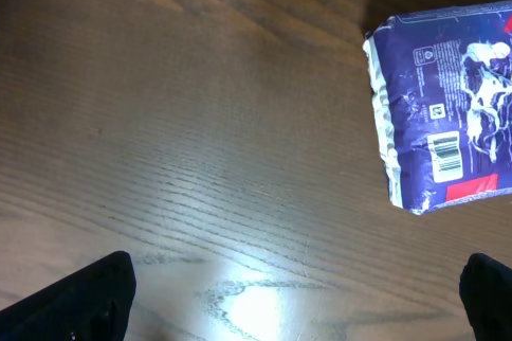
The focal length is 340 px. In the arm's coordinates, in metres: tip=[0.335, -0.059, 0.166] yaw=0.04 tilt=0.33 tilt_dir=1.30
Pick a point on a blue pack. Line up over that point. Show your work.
Blue pack: pixel (465, 60)
Spot straight below the gripper: (270, 162)
Error right in the picture: about 0.117 m
Error up in the picture: about 0.072 m
Picture right, in the arm's axes = (cos(yaw), sin(yaw)) = (cos(0.04), sin(0.04)) = (0.999, 0.040)
Picture up, in the arm's axes = (-sin(yaw), cos(yaw)) = (-0.040, 0.999)
Move = error right * picture right + error up * picture up = 0.117 * (0.999, 0.040) + 0.072 * (-0.040, 0.999) = (0.114, 0.077) m
New position = tip + move = (0.335, -0.059) + (0.114, 0.077) = (0.449, 0.018) m
Length of the move = sqrt(0.114^2 + 0.077^2) = 0.138 m
Lined up already (within 0.02 m)? 0.138 >= 0.02, so no
